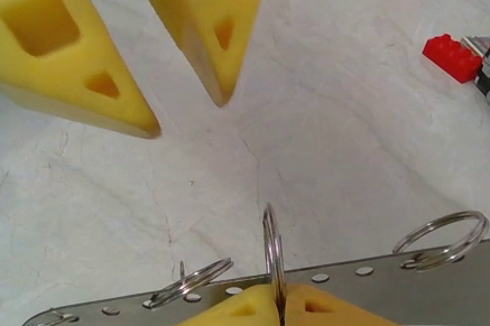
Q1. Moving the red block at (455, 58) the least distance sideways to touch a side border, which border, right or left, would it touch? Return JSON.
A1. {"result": "right"}

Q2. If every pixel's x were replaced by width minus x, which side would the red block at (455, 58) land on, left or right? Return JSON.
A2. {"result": "left"}

